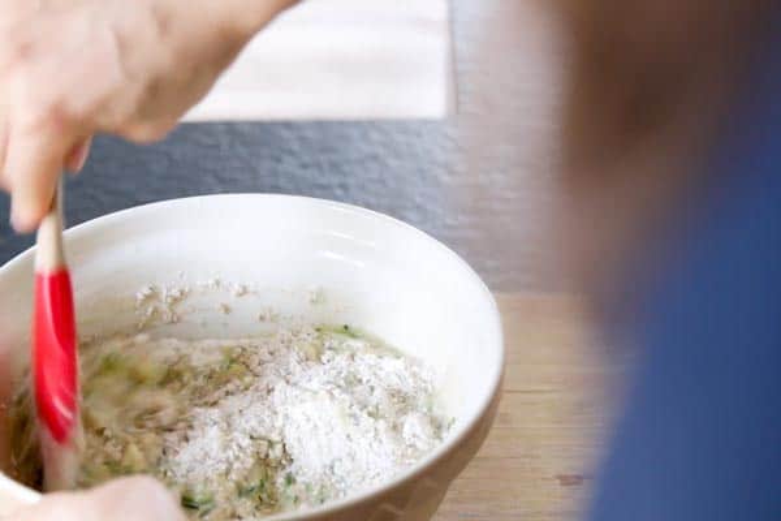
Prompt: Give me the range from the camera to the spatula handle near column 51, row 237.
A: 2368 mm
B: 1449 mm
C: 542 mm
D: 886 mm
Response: D

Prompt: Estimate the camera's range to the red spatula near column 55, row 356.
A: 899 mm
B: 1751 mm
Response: A

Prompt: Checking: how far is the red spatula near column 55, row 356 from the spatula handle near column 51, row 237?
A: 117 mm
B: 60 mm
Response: B

